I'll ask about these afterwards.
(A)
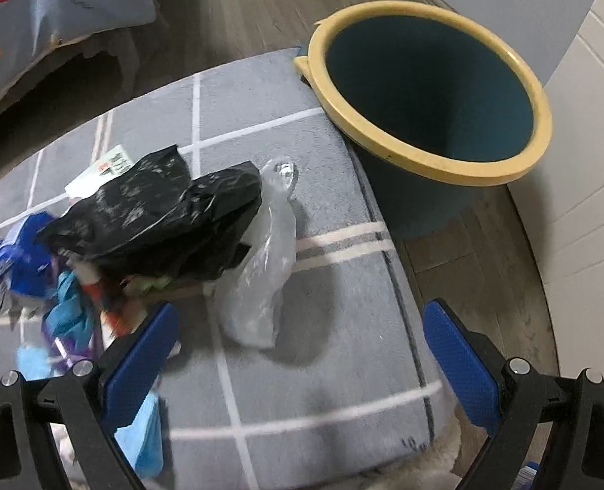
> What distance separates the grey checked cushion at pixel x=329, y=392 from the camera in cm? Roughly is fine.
19 centimetres, roughly.
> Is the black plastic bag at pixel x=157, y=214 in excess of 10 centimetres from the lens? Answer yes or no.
yes
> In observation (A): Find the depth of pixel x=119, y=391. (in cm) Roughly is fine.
Depth: 6 centimetres.
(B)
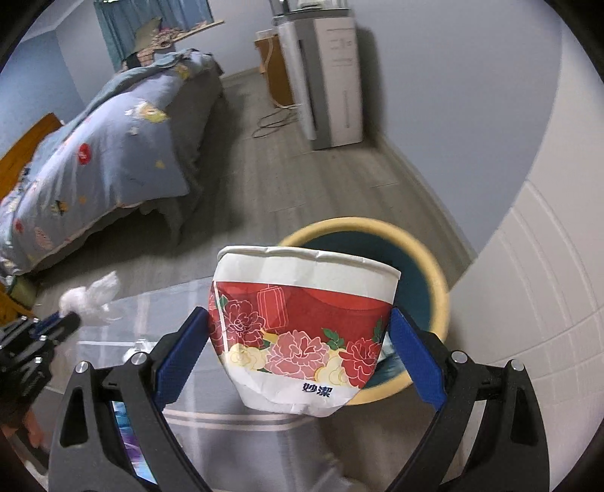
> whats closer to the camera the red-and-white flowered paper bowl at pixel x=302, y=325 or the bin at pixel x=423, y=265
Should be the red-and-white flowered paper bowl.
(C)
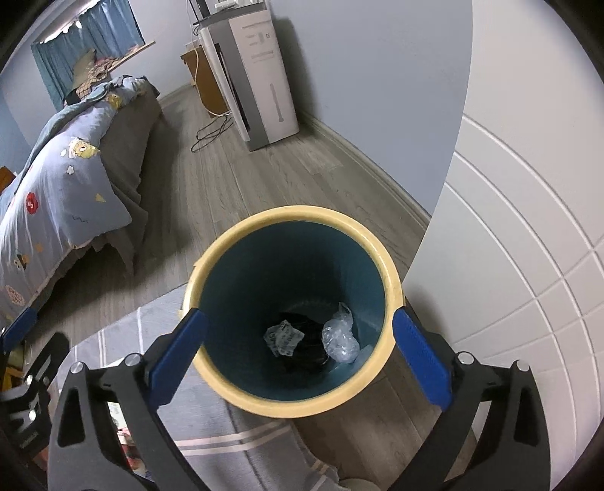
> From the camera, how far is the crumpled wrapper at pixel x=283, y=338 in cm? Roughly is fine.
44 centimetres from the camera.
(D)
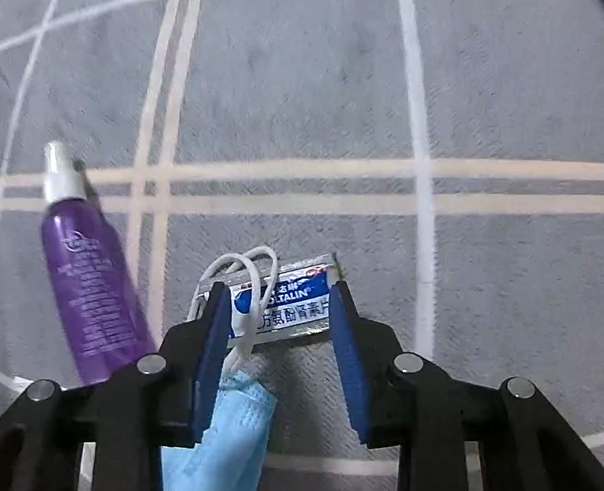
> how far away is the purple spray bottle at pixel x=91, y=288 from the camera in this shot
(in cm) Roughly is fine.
Estimated at 14 centimetres.
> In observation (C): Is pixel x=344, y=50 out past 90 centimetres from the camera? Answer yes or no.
no
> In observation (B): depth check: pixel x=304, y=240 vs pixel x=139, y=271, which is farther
Pixel x=139, y=271 is more distant.
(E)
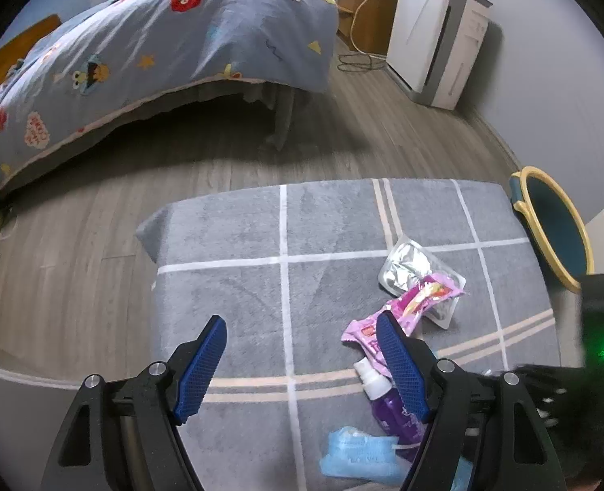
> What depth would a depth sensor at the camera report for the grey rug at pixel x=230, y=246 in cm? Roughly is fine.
It's about 26 centimetres away.
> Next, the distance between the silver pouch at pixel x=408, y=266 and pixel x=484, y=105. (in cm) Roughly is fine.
102 centimetres or so.
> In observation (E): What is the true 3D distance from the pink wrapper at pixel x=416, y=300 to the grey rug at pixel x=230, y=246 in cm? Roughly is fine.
Close to 19 centimetres.
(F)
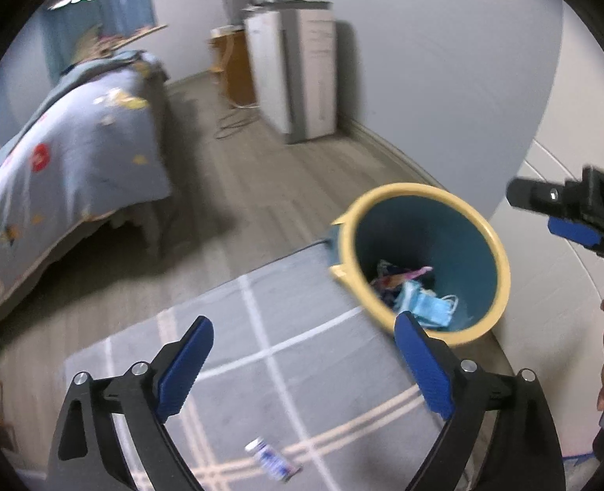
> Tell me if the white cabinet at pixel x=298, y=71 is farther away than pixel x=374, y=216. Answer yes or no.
yes
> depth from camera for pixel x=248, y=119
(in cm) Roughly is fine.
Pixel x=248, y=119 sits about 115 centimetres away.
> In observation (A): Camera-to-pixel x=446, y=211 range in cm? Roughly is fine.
About 34 centimetres from the camera.
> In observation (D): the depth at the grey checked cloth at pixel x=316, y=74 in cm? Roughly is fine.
It's about 16 centimetres away.
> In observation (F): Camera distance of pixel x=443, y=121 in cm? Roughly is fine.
Its depth is about 52 centimetres.
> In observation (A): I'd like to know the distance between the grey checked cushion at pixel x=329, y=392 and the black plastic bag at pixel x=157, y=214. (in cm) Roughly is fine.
About 16 centimetres.
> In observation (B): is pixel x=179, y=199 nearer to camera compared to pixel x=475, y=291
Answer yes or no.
no
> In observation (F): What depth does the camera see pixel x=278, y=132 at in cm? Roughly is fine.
100 centimetres.
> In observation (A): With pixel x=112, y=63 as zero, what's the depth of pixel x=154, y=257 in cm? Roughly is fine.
I'd say -51 centimetres.
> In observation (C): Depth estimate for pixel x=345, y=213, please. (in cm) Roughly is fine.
Estimated at 64 centimetres.
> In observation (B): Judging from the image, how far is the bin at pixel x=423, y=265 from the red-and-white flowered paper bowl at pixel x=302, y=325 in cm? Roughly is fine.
Roughly 26 centimetres.
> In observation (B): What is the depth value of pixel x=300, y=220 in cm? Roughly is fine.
72 centimetres from the camera.
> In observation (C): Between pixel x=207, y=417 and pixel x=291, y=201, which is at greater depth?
I think pixel x=291, y=201.
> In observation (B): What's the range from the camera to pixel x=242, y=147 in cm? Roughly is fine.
Roughly 108 centimetres from the viewpoint.
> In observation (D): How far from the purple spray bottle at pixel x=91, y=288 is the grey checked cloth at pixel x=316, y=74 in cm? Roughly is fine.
They're about 14 centimetres apart.
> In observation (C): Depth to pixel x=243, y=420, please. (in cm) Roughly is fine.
21 centimetres or so.
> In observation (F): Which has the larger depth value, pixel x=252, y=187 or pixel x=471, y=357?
That's pixel x=252, y=187.
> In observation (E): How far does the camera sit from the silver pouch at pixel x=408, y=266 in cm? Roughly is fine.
The camera is 25 centimetres from the silver pouch at pixel x=408, y=266.
